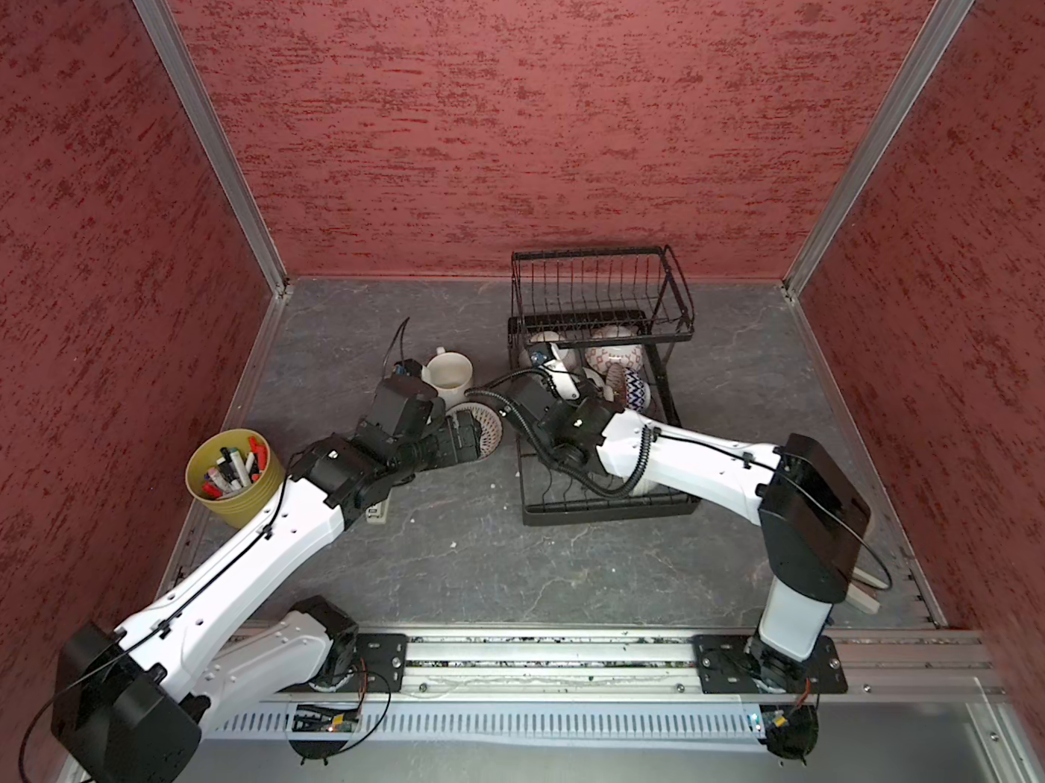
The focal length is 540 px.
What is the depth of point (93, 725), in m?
0.411
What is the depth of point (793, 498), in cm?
45.8
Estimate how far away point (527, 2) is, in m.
0.815
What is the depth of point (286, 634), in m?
0.599
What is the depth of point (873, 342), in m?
1.012
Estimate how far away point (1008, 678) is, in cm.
73.2
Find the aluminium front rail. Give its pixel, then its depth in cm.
(875, 665), 76.6 cm
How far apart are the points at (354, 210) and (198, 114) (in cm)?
31.3
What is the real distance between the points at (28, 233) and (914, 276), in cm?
127.2
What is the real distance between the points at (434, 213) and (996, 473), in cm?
101.9
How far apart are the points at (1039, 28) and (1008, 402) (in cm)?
49.0
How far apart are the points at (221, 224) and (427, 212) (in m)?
0.396
